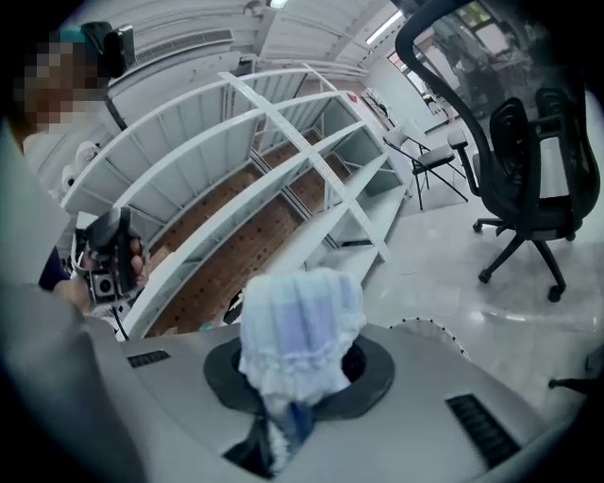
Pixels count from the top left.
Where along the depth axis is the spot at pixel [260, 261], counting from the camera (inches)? 48.7 in
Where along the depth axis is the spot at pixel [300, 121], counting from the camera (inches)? 46.5 in
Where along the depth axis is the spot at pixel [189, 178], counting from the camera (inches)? 28.6 in
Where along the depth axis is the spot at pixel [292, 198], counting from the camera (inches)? 52.7 in
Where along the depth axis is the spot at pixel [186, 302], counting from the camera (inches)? 37.1 in
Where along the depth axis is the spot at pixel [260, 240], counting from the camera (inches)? 49.2 in
